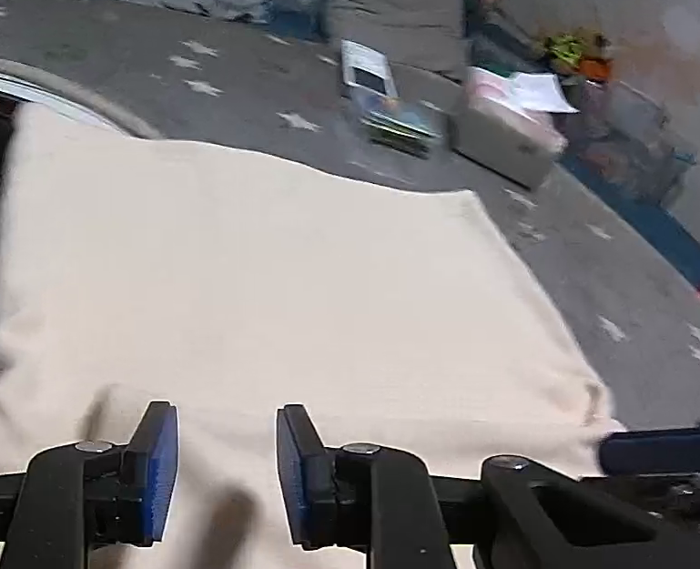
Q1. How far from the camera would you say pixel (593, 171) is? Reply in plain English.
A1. Seen from the camera, pixel (593, 171) lies at a depth of 2.101 meters.

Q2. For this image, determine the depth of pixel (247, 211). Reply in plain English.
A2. The estimated depth of pixel (247, 211) from the camera is 0.325 meters.

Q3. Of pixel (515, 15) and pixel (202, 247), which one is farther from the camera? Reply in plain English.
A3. Measured from the camera, the farther of pixel (202, 247) and pixel (515, 15) is pixel (515, 15).

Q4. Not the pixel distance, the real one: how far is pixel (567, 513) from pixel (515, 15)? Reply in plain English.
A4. Pixel (567, 513) and pixel (515, 15) are 2.962 meters apart.

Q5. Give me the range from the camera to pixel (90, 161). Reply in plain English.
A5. Measured from the camera, pixel (90, 161) is 0.298 meters away.

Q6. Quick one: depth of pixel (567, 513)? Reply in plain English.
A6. Pixel (567, 513) lies at roughly 0.088 meters from the camera.

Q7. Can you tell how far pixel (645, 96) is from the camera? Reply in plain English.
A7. The camera sees pixel (645, 96) at a depth of 2.257 meters.

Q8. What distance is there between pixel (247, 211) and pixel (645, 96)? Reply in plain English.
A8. The segment joining pixel (247, 211) and pixel (645, 96) has a length of 2.339 meters.

